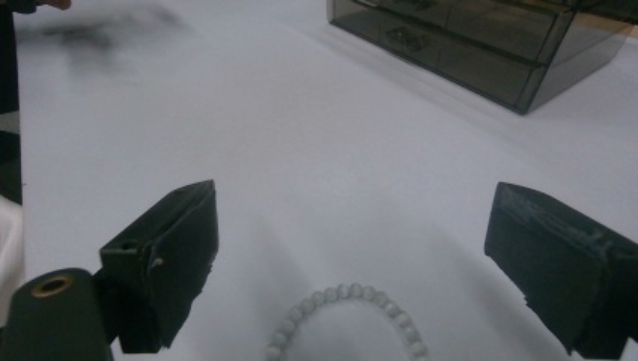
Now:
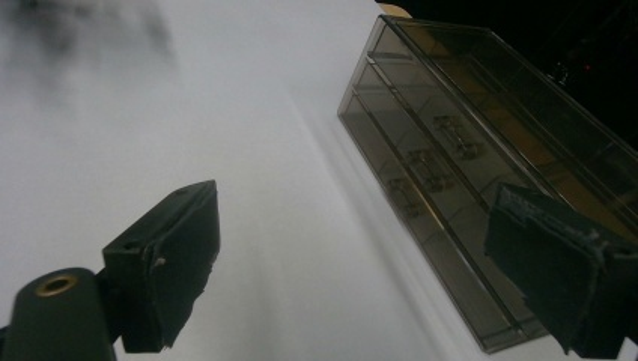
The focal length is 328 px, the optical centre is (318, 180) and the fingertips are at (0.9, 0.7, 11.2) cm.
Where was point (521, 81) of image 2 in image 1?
out of view
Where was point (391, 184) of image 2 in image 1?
[390, 34]
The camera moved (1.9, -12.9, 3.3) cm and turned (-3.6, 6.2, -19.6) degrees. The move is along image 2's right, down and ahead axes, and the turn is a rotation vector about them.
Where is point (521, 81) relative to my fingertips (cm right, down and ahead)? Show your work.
In image 1: out of view, so can't triangulate
Depth by eye ≈ 28.6 cm
Right of the camera ≈ 17.9 cm
Down from the camera ≈ -8.7 cm
From the fingertips = (right, down, depth) - fingertips = (17.9, -8.7, 28.6) - (0.9, 0.7, 11.2) = (17.0, -9.4, 17.4) cm
Would the fingertips close on that exact spot? no
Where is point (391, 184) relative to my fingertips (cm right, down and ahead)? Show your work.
In image 1: (390, 34)
Lens distortion: small
With the camera's turn undone = (390, 34) rotated by (3.6, -6.2, 19.6) degrees = (404, 40)
Parallax in y = 40 - 184 = -144 px
Pixels from centre = 40 - 180 = -140 px
Depth = (focal length * move down - pixels from centre * move ahead) / parallax = (328 * (-12.9) - (-140) * 3.3) / (-144) = (-4231.2 - (-462)) / (-144) = -3769.2 / (-144) = 26.2 cm
Right of the camera = (x - centre x) * depth / focal length = (391 - 318) * 26.2 / 328 = 5.8 cm
Down from the camera = (y - centre y) * depth / focal length = (184 - 180) * 26.2 / 328 = 0.3 cm
From the fingertips = (right, down, depth) - fingertips = (5.8, 0.3, 26.2) - (0.9, 0.7, 11.2) = (4.9, -0.4, 15.0) cm
Would the fingertips close on that exact spot? no
